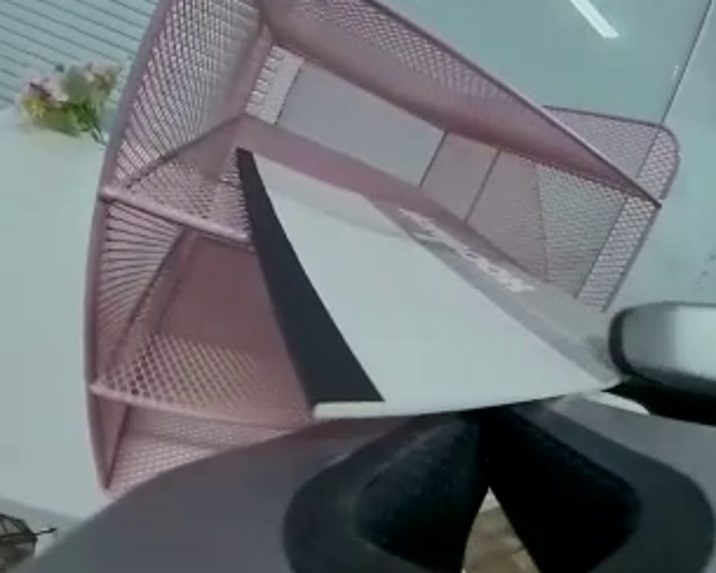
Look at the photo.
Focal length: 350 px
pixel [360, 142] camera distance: 68 cm
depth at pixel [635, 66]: 68 cm
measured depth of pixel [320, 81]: 60 cm
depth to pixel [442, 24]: 58 cm
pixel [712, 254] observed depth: 128 cm
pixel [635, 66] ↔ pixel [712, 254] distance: 135 cm
